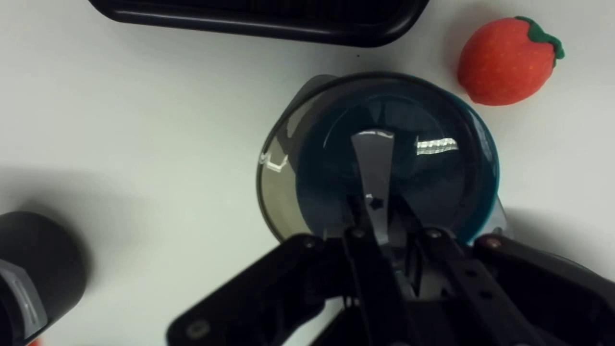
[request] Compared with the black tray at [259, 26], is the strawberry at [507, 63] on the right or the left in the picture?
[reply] Right.
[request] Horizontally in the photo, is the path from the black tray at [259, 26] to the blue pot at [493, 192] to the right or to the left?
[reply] Right.
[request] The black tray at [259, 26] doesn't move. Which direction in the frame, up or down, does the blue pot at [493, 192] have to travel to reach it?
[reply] Up.
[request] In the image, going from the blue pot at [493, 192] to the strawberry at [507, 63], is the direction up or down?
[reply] Up.
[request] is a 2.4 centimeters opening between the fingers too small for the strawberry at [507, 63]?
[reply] Yes.
